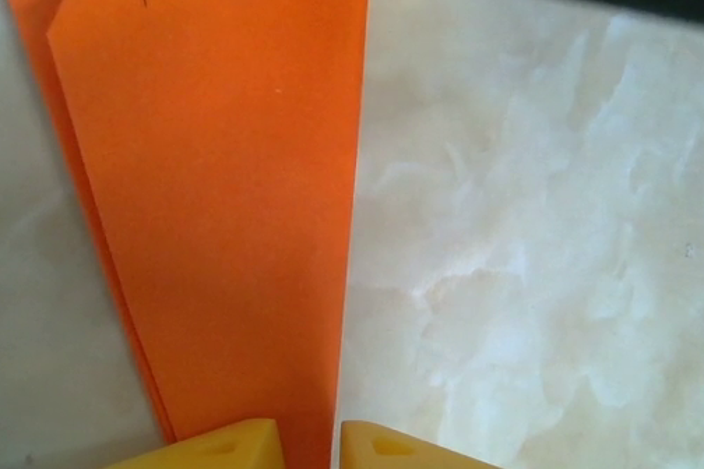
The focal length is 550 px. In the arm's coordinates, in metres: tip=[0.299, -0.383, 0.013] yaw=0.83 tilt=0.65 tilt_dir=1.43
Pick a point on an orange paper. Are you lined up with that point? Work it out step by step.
Orange paper: at (207, 31)
Where the gripper would land, going straight down: (299, 441)
Offset right in the picture ≈ -0.015 m
Offset up in the picture ≈ 0.066 m
Picture right, in the arm's axes = (cos(yaw), sin(yaw)) = (cos(0.83), sin(0.83)) = (0.675, 0.738)
Picture up, in the arm's axes = (-sin(yaw), cos(yaw)) = (-0.738, 0.675)
Move = offset right × picture right + offset up × picture up = -0.015 × (0.675, 0.738) + 0.066 × (-0.738, 0.675) = (-0.059, 0.033) m
New position = tip + move = (0.299, -0.383) + (-0.059, 0.033) = (0.240, -0.350) m
Length of the move = √((-0.059)² + 0.033²) = 0.068 m
Lined up (within 0.02 m)? 0.068 ≥ 0.02, so no
